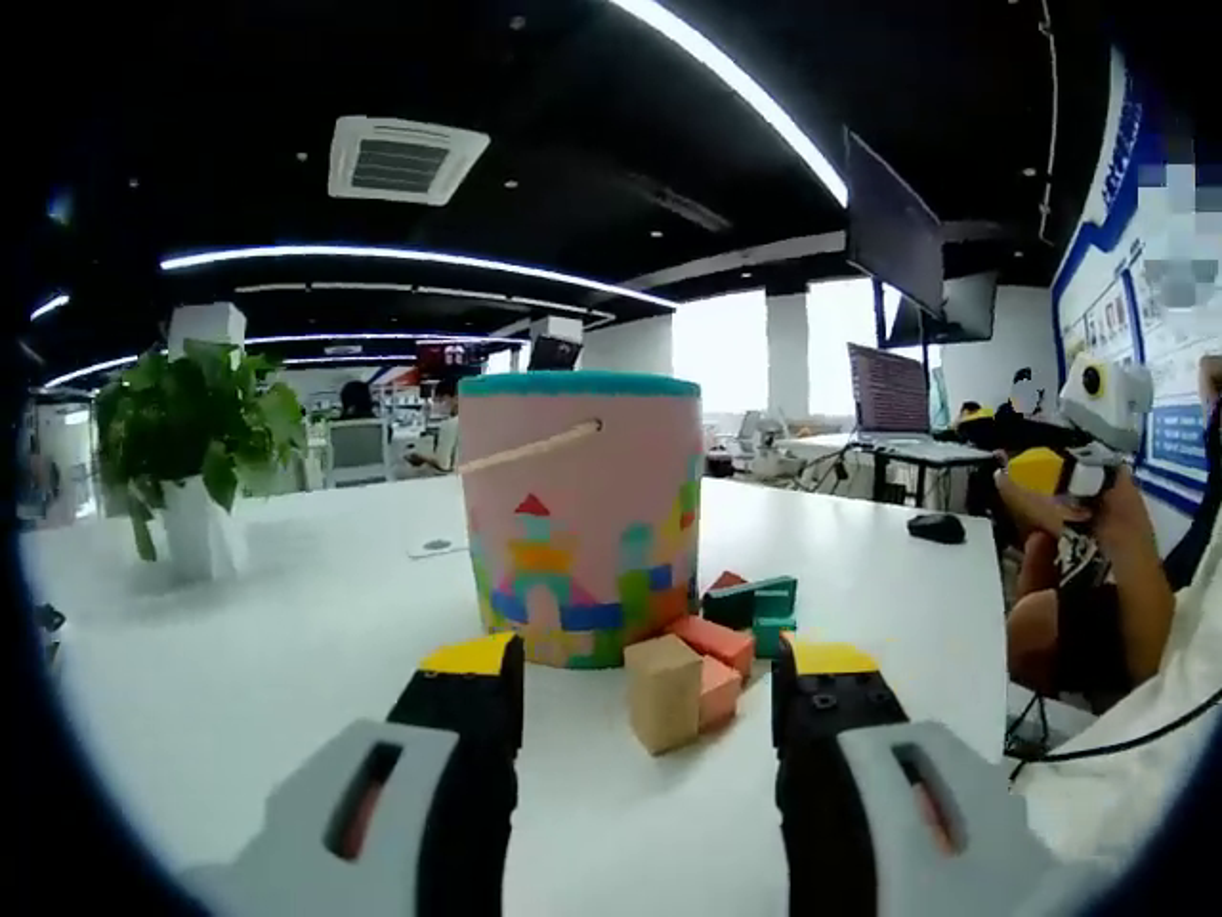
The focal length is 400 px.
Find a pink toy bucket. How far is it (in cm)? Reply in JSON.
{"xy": [579, 516], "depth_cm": 23.7}
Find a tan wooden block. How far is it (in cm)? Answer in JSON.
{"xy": [663, 692], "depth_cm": 16.9}
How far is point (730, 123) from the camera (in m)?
1.901
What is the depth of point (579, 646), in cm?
25.0
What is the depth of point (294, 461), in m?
2.095
